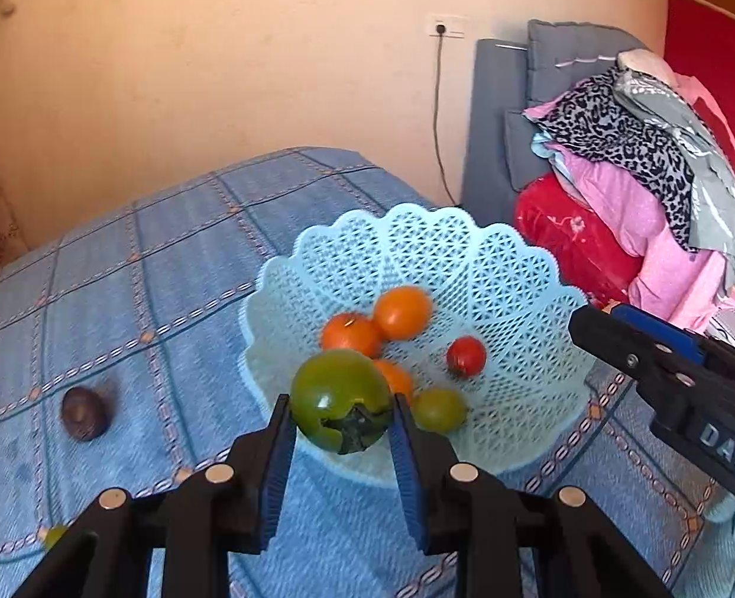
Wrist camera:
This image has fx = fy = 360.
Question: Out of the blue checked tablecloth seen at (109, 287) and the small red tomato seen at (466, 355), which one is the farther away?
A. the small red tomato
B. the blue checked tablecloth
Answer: B.

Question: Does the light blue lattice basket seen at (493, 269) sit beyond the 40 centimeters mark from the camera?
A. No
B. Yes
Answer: A.

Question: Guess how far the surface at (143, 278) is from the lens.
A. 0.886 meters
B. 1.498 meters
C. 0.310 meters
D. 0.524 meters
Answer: C.

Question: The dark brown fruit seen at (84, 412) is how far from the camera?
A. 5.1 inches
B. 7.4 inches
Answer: B.

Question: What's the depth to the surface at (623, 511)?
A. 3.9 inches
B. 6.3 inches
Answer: B.

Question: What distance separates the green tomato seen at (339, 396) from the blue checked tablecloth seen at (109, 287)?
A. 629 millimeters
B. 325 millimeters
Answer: B.

